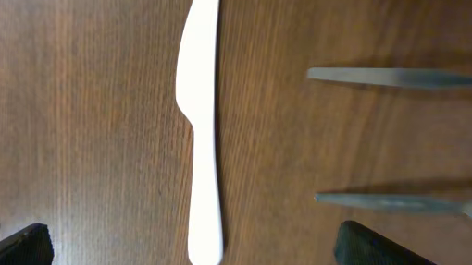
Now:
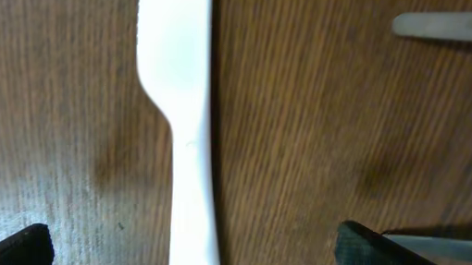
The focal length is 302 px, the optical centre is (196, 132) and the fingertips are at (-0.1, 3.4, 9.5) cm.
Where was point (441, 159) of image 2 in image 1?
[344, 146]
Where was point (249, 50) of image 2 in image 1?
[234, 86]
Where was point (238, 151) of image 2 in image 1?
[230, 143]
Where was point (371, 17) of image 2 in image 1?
[296, 69]
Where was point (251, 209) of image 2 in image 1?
[238, 179]
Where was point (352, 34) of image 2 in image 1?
[287, 78]
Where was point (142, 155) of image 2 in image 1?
[174, 145]
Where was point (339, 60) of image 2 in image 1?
[282, 91]
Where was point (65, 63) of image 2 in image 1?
[134, 93]
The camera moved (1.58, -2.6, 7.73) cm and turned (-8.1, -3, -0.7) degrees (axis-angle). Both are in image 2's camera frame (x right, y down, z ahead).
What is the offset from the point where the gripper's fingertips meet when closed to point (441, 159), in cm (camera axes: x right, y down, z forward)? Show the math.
In image 1: (344, 146)
Lens distortion: small
With the camera's turn undone = (344, 146) rotated by (8.1, 3, 0.7) degrees = (365, 105)
Parallax in x = 365 - 441 = -76 px
Pixels from centre = 365 - 196 = 169 px
Depth = (focal length * move right - pixels from centre * move ahead) / parallax = (302 * 1.58 - 169 * 7.73) / (-76) = (477.16 - 1306.37) / (-76) = -829.21 / (-76) = 10.9 cm
Right of the camera: about 9.0 cm
Down from the camera: about 1.0 cm
Offset = (right, down, depth) - fingertips = (9.0, 1.0, 10.9) - (-0.1, 3.4, 9.5) = (9.1, -2.4, 1.4) cm
Between the fingers? no
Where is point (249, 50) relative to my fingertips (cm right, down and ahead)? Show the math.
In image 1: (234, 86)
Lens distortion: small
With the camera's turn undone = (234, 86) rotated by (8.1, 3, 0.7) degrees = (253, 41)
Parallax in y = 41 - 50 = -9 px, too small to triangulate
Depth: about 9.5 cm
Right of the camera = (x - centre x) * depth / focal length = (249 - 196) * 9.5 / 302 = 1.7 cm
Down from the camera = (y - centre y) * depth / focal length = (50 - 132) * 9.5 / 302 = -2.6 cm
Offset = (right, down, depth) - fingertips = (1.7, -2.6, 9.5) - (-0.1, 3.4, 9.5) = (1.8, -6.0, 0.0) cm
Between the fingers? no
